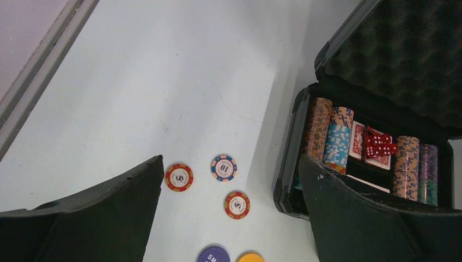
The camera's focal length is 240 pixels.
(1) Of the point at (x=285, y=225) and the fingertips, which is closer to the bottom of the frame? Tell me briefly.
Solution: The point at (x=285, y=225) is closer to the bottom edge than the fingertips.
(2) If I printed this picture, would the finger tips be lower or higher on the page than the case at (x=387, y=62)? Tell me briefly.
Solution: The finger tips are lower in the picture.
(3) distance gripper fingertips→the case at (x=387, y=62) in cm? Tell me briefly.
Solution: Estimated at 33.8 cm.
